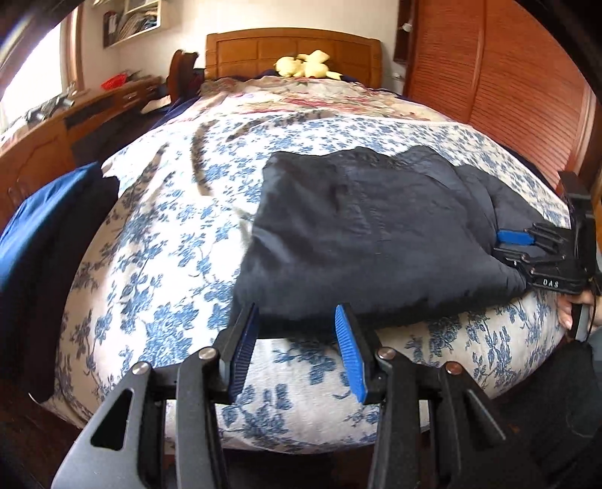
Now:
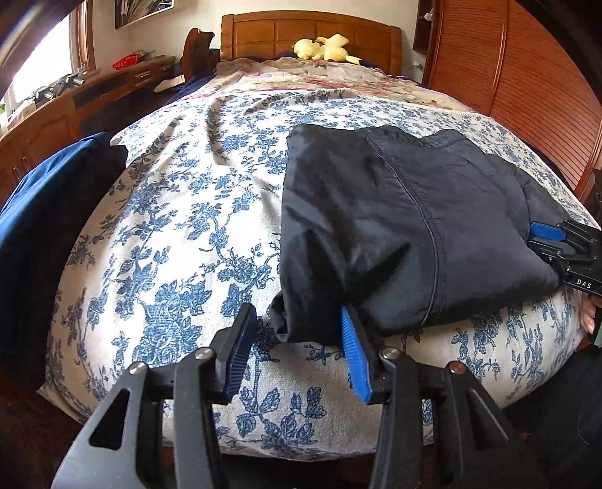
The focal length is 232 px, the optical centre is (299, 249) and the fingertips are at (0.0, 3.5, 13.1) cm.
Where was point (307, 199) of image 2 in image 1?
[274, 233]
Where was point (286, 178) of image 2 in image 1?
[257, 211]
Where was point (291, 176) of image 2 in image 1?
[260, 211]
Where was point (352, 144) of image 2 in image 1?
[320, 172]
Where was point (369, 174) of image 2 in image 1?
[333, 202]
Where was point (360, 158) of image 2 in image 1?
[326, 186]
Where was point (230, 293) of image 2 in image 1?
[214, 311]
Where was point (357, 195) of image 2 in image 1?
[319, 224]
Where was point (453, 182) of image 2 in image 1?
[412, 202]
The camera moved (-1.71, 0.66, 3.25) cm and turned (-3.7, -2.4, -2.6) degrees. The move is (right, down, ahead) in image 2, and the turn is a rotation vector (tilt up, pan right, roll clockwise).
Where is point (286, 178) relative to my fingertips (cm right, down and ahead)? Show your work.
Match in image 1: (257, 211)
Lens distortion: small
With the camera's turn undone = (257, 211) rotated by (3.7, 2.4, 2.6) degrees = (269, 194)
Shift in x = 269 - 286 = -17 px
Pixels from centre = 269 - 299 = -30 px
Depth = (focal length * move right - pixels from centre * move ahead) / shift = (232 * (-1.71) - (-30) * 3.25) / (-17) = (-396.72 - (-97.5)) / (-17) = -299.22 / (-17) = 17.6 cm
Right of the camera ≈ -1.0 cm
Down from the camera ≈ -5.6 cm
From the fingertips = (right, down, depth) - fingertips = (-1.0, -5.6, 17.6) - (0.0, 3.5, 13.1) = (-1.0, -9.1, 4.5) cm
Between the fingers? no
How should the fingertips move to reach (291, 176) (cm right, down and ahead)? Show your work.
Match in image 1: (260, 211)
Lens distortion: small
With the camera's turn undone = (260, 211) rotated by (3.7, 2.4, 2.6) degrees = (272, 194)
Shift in x = 272 - 291 = -19 px
Pixels from centre = 272 - 299 = -27 px
Depth = (focal length * move right - pixels from centre * move ahead) / shift = (232 * (-1.71) - (-27) * 3.25) / (-19) = (-396.72 - (-87.75)) / (-19) = -308.97 / (-19) = 16.3 cm
Right of the camera ≈ -0.6 cm
Down from the camera ≈ -5.3 cm
From the fingertips = (right, down, depth) - fingertips = (-0.6, -5.3, 16.3) - (0.0, 3.5, 13.1) = (-0.6, -8.8, 3.2) cm
Between the fingers? no
